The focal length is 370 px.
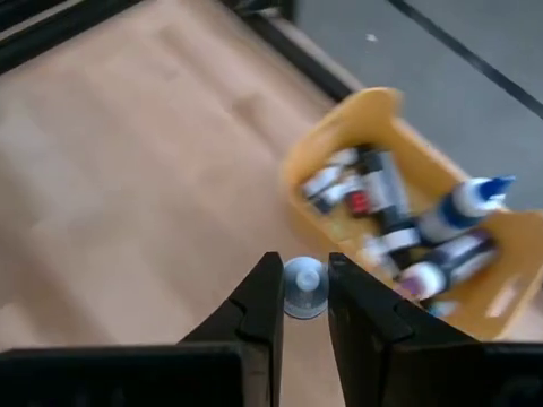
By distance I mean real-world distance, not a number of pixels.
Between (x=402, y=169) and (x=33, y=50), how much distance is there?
0.414 metres

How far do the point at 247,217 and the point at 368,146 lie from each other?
0.465 feet

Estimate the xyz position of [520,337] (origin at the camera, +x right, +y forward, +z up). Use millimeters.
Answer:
(229, 331, -123)

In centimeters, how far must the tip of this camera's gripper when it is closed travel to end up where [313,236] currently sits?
21.1

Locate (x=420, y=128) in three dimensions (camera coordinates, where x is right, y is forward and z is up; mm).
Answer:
(607, 1487, 307)

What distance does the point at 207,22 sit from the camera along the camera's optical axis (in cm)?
44.4

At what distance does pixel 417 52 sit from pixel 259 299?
6.052ft

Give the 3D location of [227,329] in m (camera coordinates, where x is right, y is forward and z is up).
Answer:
(-0.007, 0.062, -0.022)

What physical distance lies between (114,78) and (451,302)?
405 mm

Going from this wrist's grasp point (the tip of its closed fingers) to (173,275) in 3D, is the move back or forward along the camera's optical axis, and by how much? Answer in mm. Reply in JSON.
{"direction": "forward", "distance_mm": 216}

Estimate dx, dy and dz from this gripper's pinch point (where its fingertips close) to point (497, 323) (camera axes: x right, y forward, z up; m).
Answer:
(0.149, 0.147, -0.066)

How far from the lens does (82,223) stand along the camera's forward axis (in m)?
0.334

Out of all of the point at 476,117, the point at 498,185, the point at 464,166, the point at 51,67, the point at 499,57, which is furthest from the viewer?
the point at 499,57

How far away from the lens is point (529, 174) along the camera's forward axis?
1450 millimetres

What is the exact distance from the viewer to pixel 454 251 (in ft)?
1.017

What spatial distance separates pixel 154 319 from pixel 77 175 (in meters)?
0.159

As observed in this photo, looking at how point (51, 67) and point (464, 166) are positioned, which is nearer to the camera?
point (51, 67)

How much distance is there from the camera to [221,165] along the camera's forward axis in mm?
371

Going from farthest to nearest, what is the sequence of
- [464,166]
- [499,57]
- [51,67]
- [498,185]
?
[499,57], [464,166], [51,67], [498,185]

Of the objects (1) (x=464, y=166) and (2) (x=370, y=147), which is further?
(1) (x=464, y=166)

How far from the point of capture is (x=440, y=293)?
319 mm

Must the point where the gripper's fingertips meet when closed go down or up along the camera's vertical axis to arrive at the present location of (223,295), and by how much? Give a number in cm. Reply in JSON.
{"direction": "down", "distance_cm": 6.2}

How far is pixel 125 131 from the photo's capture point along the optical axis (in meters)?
0.375

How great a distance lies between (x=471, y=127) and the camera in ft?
4.963

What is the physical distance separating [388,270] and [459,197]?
0.089 meters

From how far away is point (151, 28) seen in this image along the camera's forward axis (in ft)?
1.416
